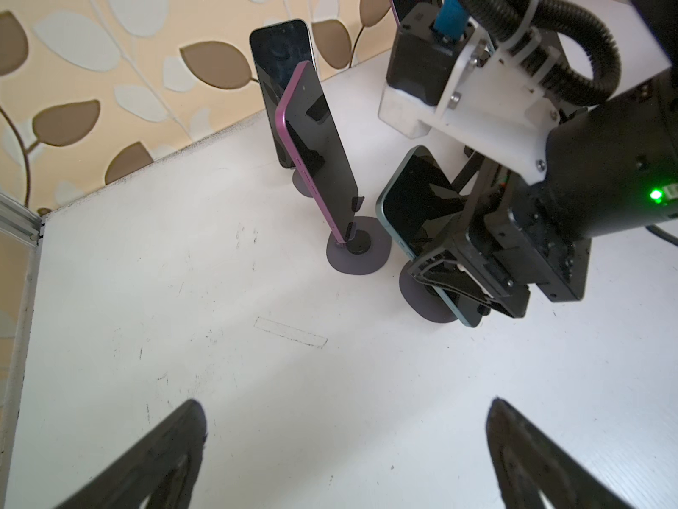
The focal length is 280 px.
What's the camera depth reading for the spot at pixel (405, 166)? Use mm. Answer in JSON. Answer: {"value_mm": 207}
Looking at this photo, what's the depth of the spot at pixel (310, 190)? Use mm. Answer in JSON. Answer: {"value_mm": 235}
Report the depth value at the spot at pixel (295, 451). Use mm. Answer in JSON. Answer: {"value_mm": 267}
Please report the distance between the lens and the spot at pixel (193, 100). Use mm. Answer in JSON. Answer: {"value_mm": 527}
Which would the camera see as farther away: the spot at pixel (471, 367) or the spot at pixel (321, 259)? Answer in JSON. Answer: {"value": "spot at pixel (321, 259)"}
